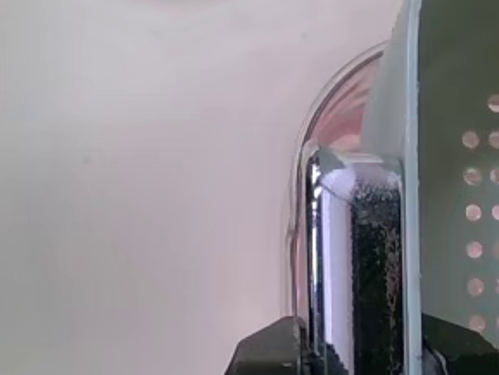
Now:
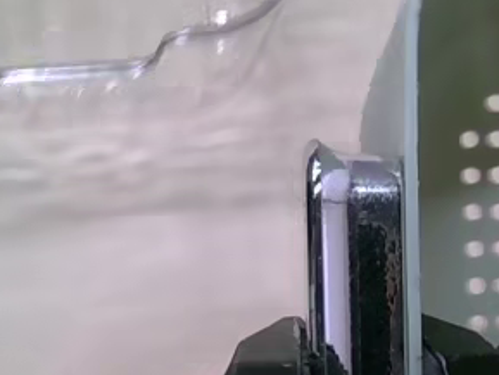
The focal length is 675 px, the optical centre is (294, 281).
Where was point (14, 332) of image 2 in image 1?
[228, 73]
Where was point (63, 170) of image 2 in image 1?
out of view
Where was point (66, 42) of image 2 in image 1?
out of view
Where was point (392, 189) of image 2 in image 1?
moved
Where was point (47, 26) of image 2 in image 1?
out of view
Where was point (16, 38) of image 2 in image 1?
out of view
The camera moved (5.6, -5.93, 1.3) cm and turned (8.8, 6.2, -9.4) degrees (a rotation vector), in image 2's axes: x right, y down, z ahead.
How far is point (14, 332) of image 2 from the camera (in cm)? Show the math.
Match in image 1: (228, 73)
Lens distortion: small
With the camera's turn undone = (228, 73) rotated by (-8.8, -6.2, 9.4) degrees = (183, 166)
Disparity in x = 183 - 14 = 169 px
Pixels from centre = 183 - 294 = -111 px
Depth = (focal length · move right - pixels from centre · move ahead) / disparity = (675 · 5.6 - (-111) · 1.3) / 169 = (3780 - (-144.3)) / 169 = 3924.3 / 169 = 23.2 cm
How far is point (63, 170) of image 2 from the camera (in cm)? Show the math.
Match in image 1: out of view, so can't triangulate
Depth ≈ 24.4 cm
